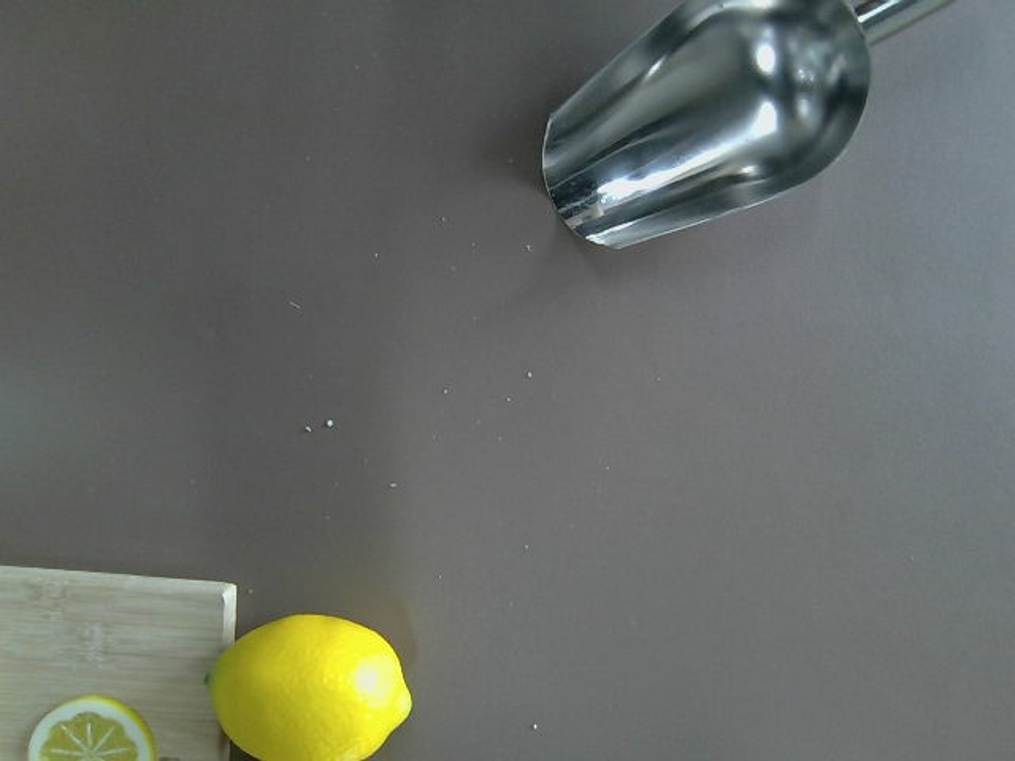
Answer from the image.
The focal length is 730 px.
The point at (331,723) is 57 mm above the table.
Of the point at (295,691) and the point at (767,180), the point at (767,180) is lower.
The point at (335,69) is 0 mm above the table.
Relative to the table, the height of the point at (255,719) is 54 mm.
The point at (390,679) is 41 mm above the table.
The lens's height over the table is 368 mm.
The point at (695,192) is 24 mm above the table.
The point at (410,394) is 0 mm above the table.
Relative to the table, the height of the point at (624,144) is 25 mm.
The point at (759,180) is 28 mm above the table.
